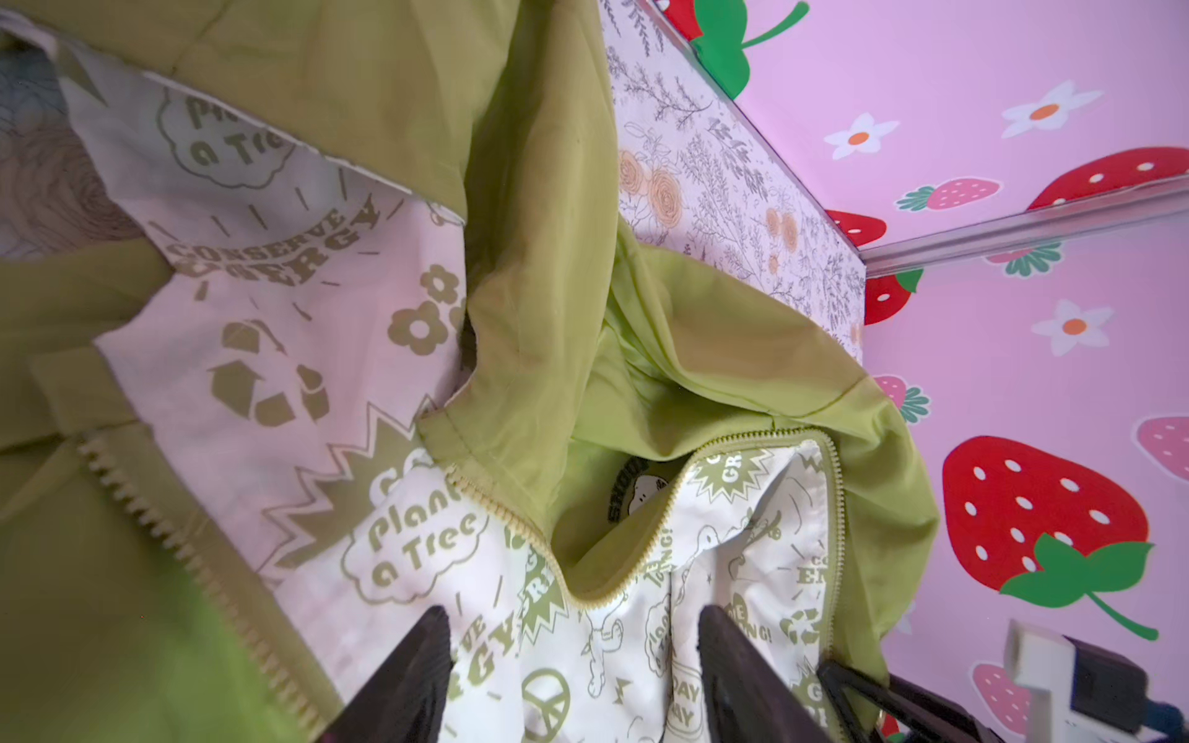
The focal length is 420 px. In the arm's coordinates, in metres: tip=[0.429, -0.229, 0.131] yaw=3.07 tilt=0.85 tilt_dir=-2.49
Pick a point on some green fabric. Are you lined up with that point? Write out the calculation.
Green fabric: pixel (126, 661)
Going straight down, the gripper lands at: (451, 558)
Gap right in the image: about -0.076 m
Gap up in the image: about -0.003 m
Image right, in the arm's axes = (cos(yaw), sin(yaw)) = (cos(3.07), sin(3.07)) = (-0.997, 0.072)
Image up, in the arm's axes = (-sin(yaw), cos(yaw)) = (-0.072, -0.997)
Move = gap right * image right + gap up * image up = -0.076 * (-0.997, 0.072) + (-0.003) * (-0.072, -0.997) = (0.076, -0.002) m
Target = tip + move = (0.429, -0.229) + (0.076, -0.002) = (0.505, -0.231) m
Distance to move = sqrt(0.076^2 + (-0.002)^2) = 0.076 m
Lined up (within 0.02 m)? 0.076 >= 0.02, so no
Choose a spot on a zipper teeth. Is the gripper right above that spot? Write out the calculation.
Zipper teeth: pixel (101, 462)
Going straight down, the gripper lands at: (451, 558)
Gap right in the image: about -0.082 m
Gap up in the image: about 0.036 m
Image right, in the arm's axes = (cos(yaw), sin(yaw)) = (cos(3.07), sin(3.07)) = (-0.997, 0.072)
Image up, in the arm's axes = (-sin(yaw), cos(yaw)) = (-0.072, -0.997)
Move = gap right * image right + gap up * image up = -0.082 * (-0.997, 0.072) + 0.036 * (-0.072, -0.997) = (0.079, -0.042) m
Target = tip + move = (0.429, -0.229) + (0.079, -0.042) = (0.508, -0.271) m
Distance to move = sqrt(0.079^2 + (-0.042)^2) = 0.089 m
Lined up (within 0.02 m)? 0.089 >= 0.02, so no
